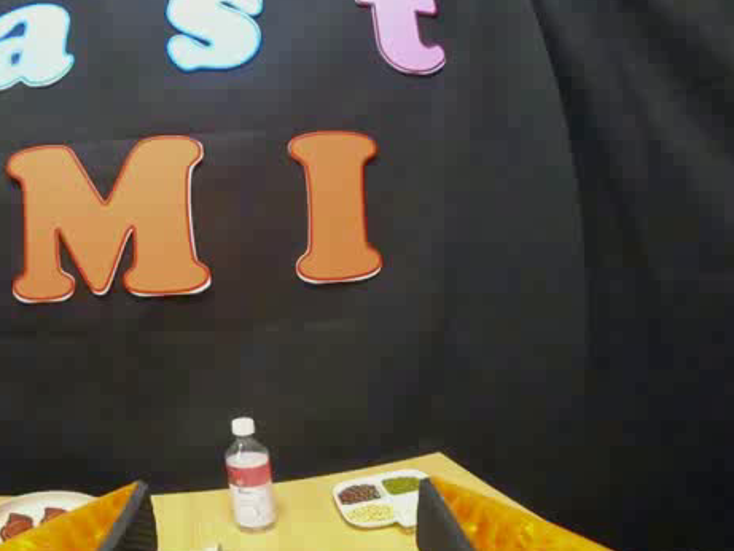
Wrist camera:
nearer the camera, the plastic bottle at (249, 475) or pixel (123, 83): The plastic bottle at (249, 475)
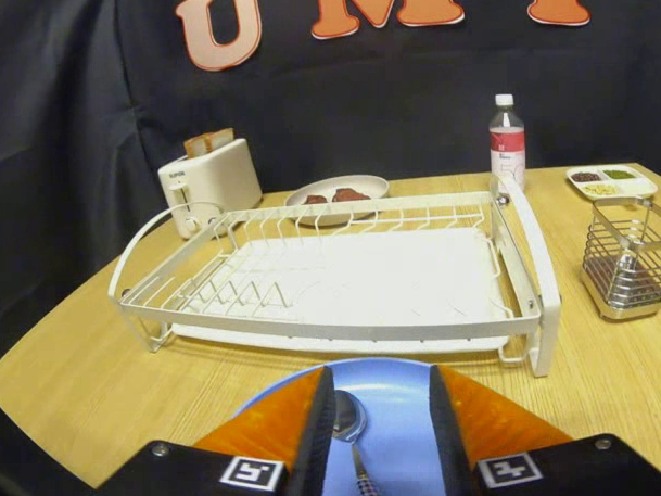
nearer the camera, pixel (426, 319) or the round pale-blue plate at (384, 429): The round pale-blue plate at (384, 429)
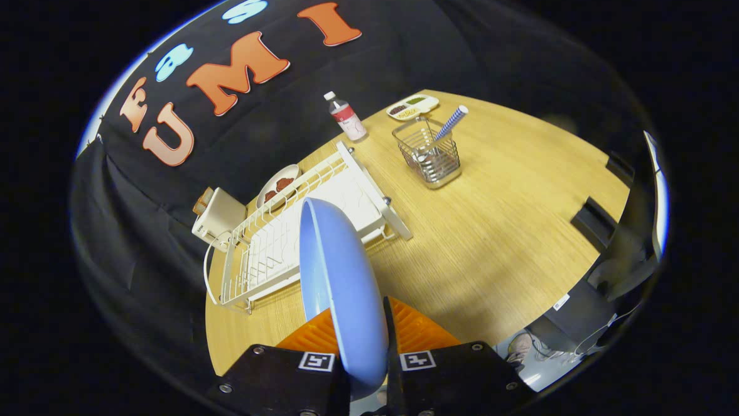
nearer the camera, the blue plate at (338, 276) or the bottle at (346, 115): The blue plate
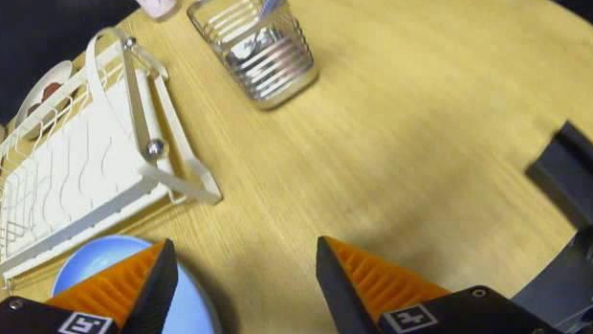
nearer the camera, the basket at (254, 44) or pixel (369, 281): Pixel (369, 281)
